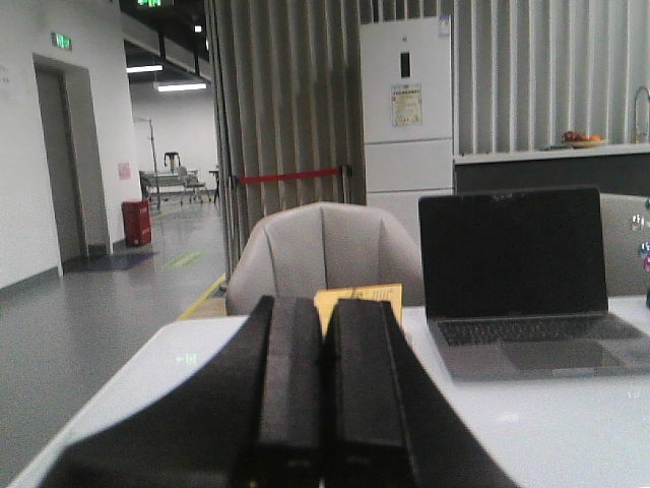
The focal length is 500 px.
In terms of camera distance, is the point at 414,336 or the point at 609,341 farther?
the point at 414,336

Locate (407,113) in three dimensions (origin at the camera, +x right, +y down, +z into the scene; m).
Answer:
(0.537, -0.708, 3.269)

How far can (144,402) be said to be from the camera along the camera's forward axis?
0.637 meters

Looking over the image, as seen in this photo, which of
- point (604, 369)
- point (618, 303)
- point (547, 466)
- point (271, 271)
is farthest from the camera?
point (271, 271)

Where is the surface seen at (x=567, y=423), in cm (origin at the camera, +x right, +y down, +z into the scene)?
(25.6, 21.4, 53.3)

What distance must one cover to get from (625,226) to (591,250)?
1.025 ft

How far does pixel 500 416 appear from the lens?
55.6 cm

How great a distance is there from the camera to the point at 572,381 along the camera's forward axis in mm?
621

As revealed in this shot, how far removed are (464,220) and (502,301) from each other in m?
0.150

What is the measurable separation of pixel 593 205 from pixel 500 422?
1.502 feet

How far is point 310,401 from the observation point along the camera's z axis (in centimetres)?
8.2

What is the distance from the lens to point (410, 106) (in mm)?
3257

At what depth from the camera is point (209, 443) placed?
6.8 centimetres

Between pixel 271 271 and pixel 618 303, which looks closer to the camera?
pixel 618 303

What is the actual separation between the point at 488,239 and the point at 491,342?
0.184 m

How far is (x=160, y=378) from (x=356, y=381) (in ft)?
2.253

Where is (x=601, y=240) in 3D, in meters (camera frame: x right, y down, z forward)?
(0.459, 0.032, 0.836)

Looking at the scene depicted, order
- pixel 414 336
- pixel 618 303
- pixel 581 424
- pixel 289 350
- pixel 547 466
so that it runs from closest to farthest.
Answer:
pixel 289 350
pixel 547 466
pixel 581 424
pixel 414 336
pixel 618 303

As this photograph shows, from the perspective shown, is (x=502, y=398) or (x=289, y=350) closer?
(x=289, y=350)

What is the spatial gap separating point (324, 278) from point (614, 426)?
781mm

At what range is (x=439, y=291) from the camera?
2.774 feet

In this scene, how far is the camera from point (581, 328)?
2.501 feet

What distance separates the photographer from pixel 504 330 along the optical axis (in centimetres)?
77.5
